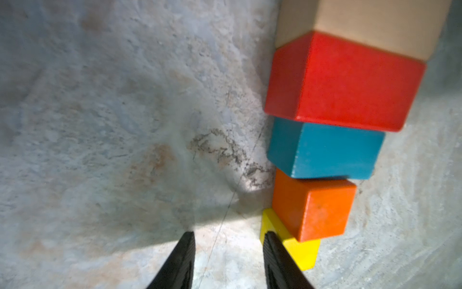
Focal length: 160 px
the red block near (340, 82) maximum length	64 millimetres
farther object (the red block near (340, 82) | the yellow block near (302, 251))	the yellow block
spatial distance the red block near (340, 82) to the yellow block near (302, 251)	84 millimetres
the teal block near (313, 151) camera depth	74 millimetres
